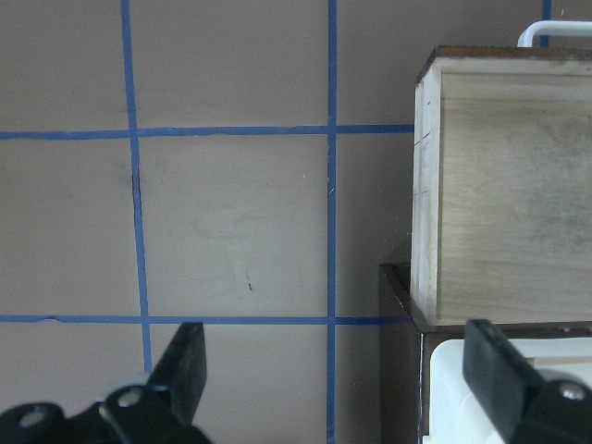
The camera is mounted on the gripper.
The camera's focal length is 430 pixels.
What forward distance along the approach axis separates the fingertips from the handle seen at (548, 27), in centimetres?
24.7 centimetres.
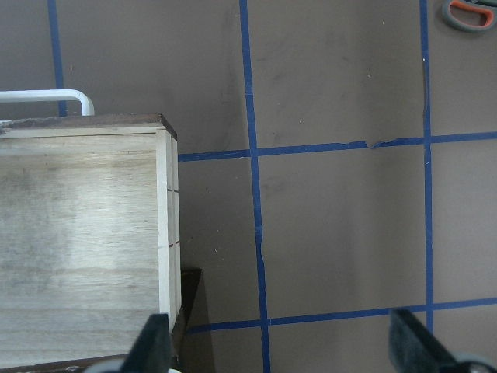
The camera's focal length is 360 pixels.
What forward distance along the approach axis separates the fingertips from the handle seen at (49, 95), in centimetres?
19.5 centimetres.
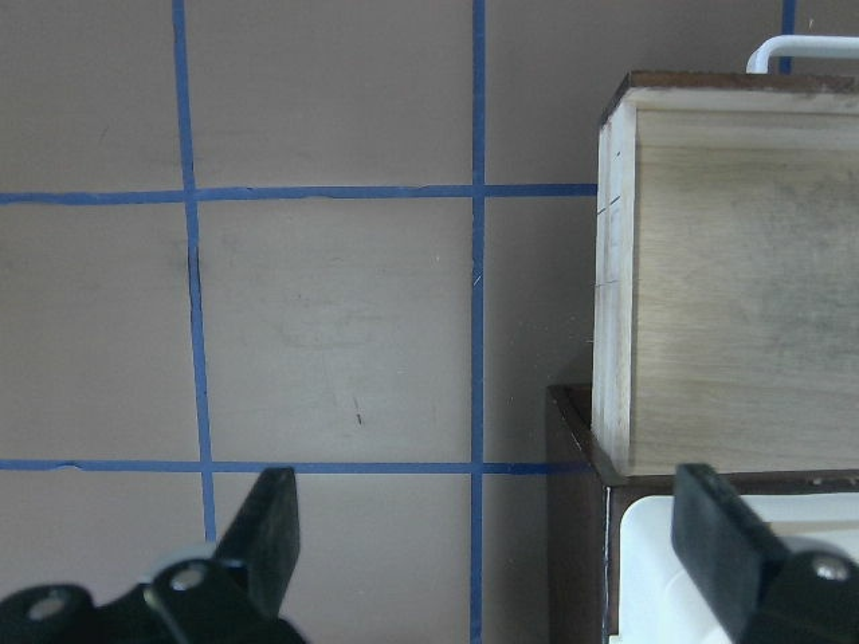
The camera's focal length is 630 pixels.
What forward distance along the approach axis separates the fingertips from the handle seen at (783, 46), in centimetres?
24.8 centimetres.
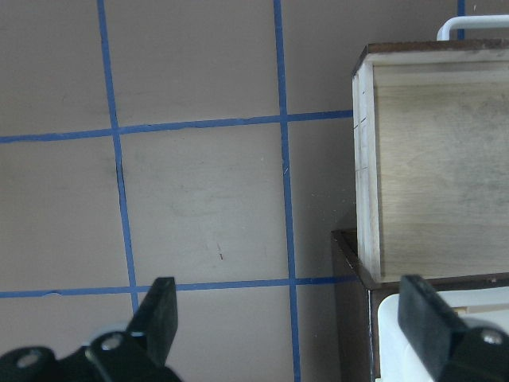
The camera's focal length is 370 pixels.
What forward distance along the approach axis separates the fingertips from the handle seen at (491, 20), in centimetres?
25.0 centimetres.
